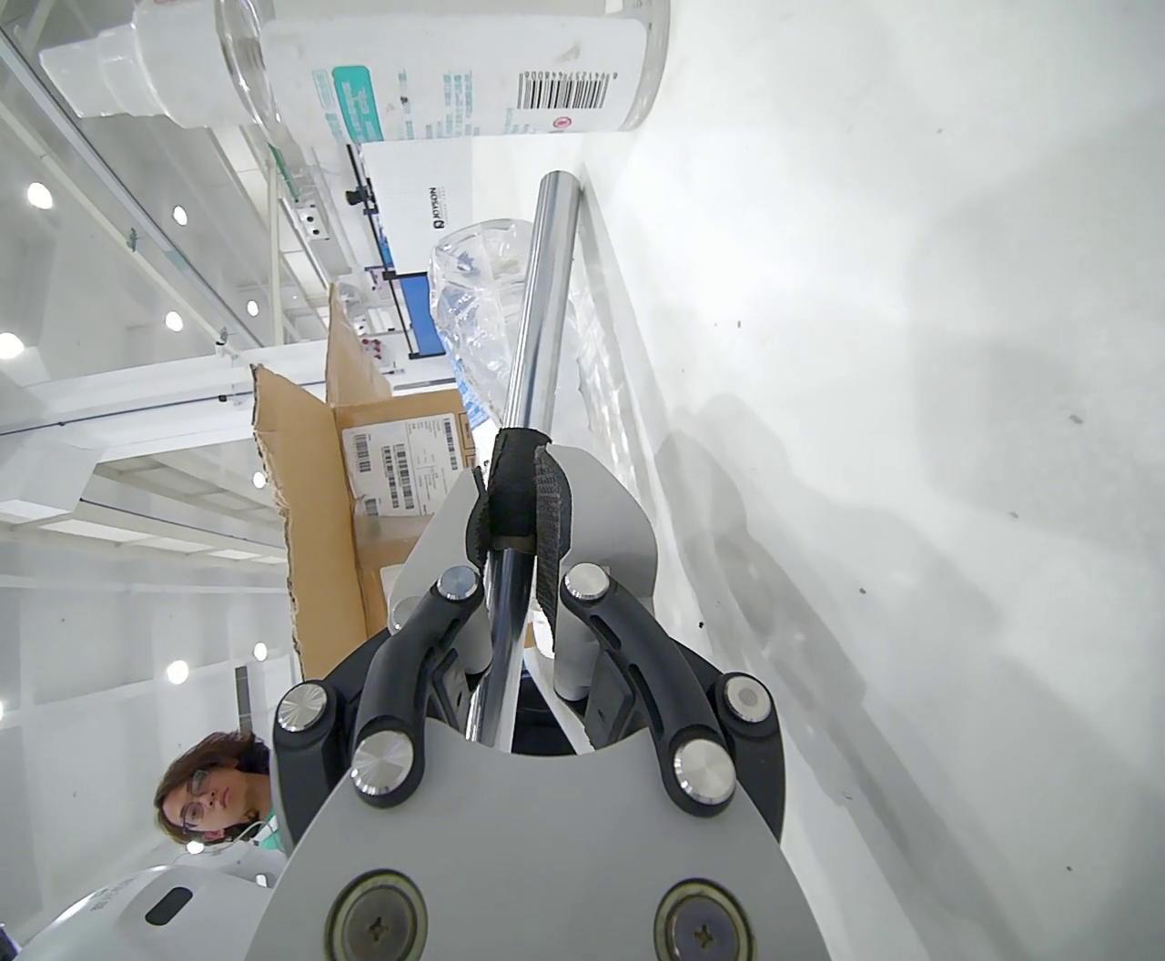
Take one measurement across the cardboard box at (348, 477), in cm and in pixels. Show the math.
Real span ≈ 15.8 cm
Opposite edges: (274, 492), (475, 454)
Span in pixels = √((475 − 274)² + (492 − 454)²) = 205 px
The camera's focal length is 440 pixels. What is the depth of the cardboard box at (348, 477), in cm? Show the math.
Distance = focal length × real span ÷ span in pixels = 440 × 15.8 ÷ 205 = 33.9 cm
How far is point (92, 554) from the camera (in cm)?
378.9
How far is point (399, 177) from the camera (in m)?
3.06
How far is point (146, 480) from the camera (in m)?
4.29
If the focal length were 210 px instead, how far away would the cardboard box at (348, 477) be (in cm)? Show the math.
Distance = focal length × real span ÷ span in pixels = 210 × 15.8 ÷ 205 = 16.2 cm
